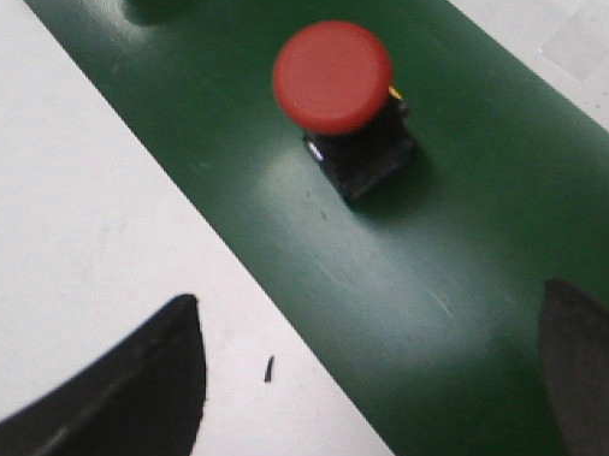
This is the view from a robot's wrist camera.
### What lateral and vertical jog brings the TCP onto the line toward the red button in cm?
1.3 centimetres left, 3.8 centimetres up

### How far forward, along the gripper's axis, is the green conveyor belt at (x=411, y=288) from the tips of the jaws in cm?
around 10.3 centimetres

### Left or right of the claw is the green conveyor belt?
right

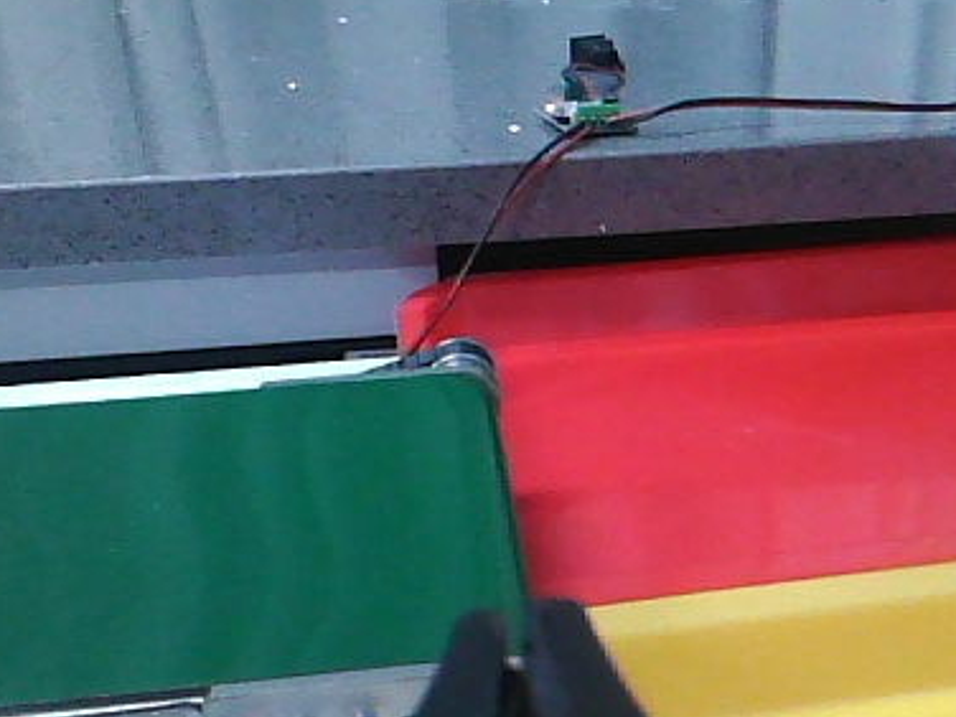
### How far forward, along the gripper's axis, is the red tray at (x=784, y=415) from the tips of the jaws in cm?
around 39.2 centimetres

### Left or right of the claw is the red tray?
right

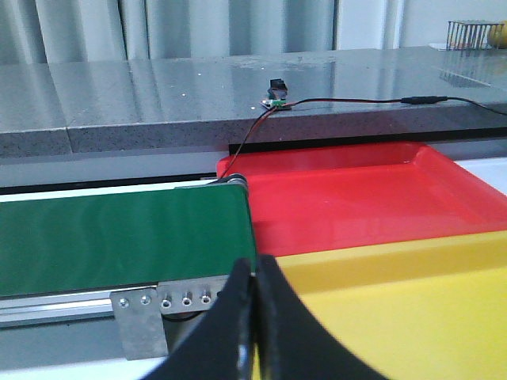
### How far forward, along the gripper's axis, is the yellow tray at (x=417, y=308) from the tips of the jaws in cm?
around 18.8 centimetres

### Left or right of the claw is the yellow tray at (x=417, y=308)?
right

